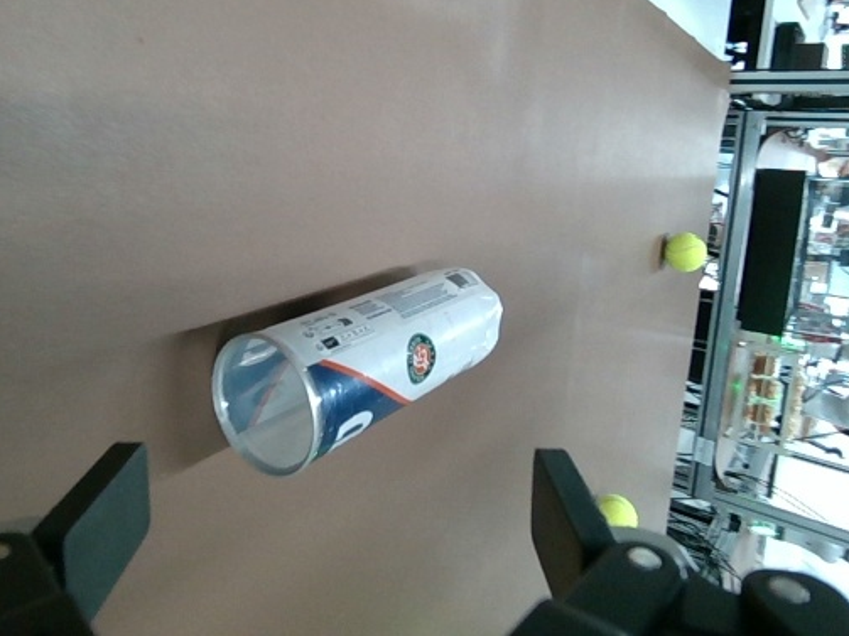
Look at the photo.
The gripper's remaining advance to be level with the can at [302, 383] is 17 cm.
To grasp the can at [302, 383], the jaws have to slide left.
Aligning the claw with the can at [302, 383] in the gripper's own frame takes 3 cm left and 3 cm down.
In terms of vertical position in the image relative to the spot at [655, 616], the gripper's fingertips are further up.
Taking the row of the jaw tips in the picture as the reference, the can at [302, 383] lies above it.
